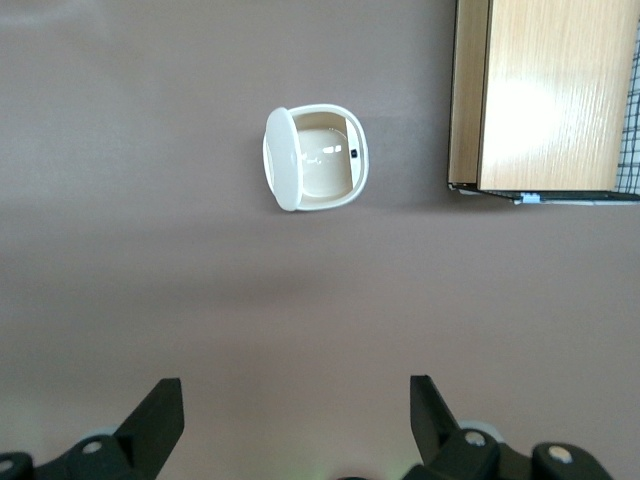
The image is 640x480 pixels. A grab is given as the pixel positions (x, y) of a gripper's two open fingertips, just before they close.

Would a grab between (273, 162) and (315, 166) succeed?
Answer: Yes

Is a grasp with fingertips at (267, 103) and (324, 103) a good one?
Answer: No

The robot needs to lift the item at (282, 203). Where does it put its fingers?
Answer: [[249, 148], [318, 158]]

